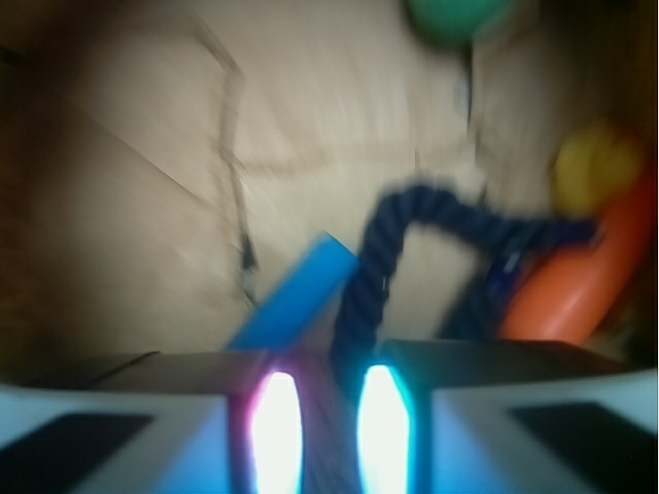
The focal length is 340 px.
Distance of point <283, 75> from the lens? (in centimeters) 13.2 centimeters or so.
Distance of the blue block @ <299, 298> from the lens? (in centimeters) 13.2 centimeters or so.
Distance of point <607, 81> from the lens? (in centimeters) 12.5 centimeters or so.
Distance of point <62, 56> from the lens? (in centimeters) 12.9 centimeters or so.
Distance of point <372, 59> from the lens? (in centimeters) 13.1 centimeters or so.
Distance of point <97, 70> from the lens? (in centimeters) 13.1 centimeters or so.
